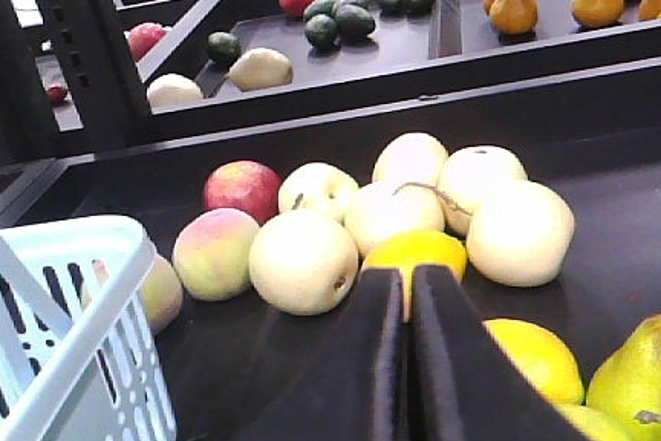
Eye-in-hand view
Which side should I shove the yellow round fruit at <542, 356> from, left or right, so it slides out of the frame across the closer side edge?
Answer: Left.
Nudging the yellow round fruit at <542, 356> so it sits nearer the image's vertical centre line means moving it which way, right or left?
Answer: Left.
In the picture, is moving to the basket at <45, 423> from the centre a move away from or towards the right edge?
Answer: Away from.
